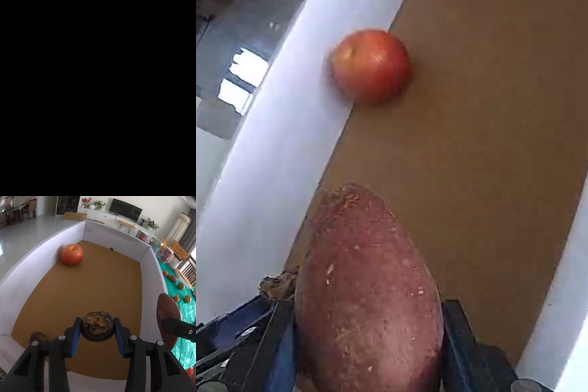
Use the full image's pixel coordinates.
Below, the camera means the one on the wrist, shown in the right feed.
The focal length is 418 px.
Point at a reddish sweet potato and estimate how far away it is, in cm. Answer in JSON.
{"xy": [370, 329], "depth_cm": 9.5}
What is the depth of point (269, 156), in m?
0.365
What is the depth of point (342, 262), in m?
0.105
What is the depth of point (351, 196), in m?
0.123
